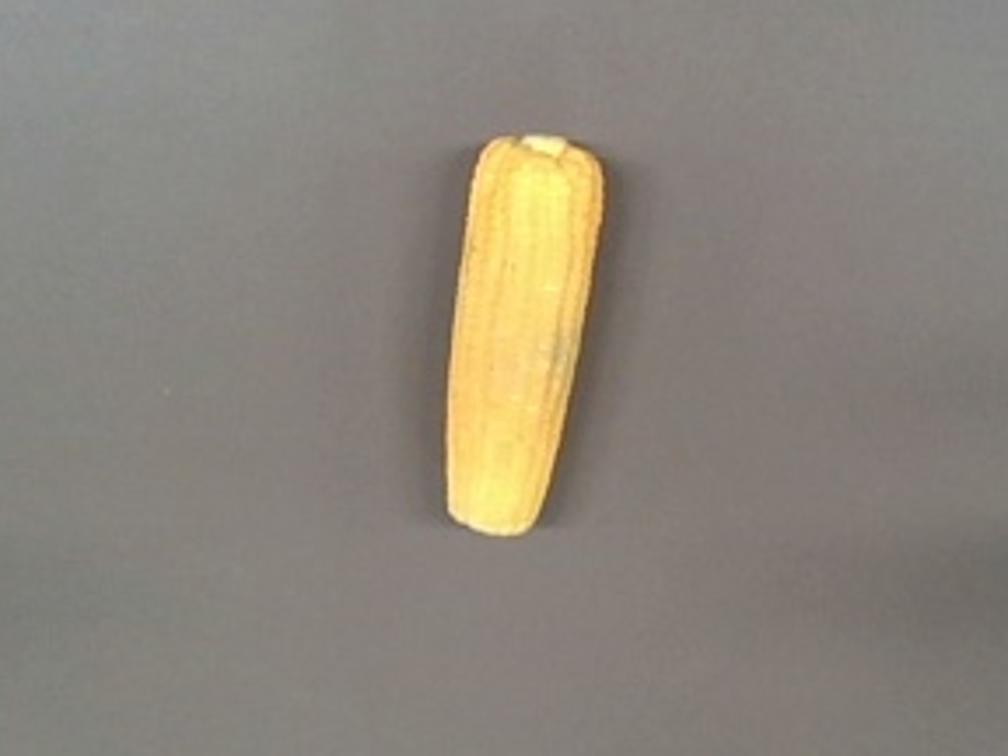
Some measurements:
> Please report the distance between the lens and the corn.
~49 cm
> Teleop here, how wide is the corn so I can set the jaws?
~5 cm
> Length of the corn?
~16 cm
